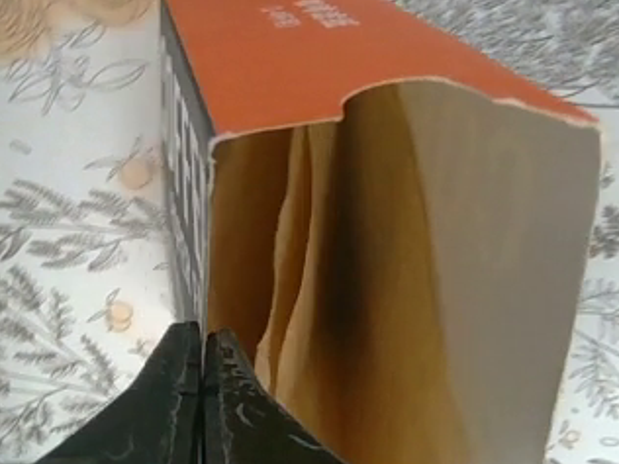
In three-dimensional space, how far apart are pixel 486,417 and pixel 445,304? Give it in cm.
2.3 cm
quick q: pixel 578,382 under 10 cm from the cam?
No
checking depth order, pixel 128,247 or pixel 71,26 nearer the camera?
Pixel 71,26
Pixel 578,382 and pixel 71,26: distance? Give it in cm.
24.2 cm
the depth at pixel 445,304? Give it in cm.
14.8 cm
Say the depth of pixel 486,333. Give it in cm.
14.3 cm
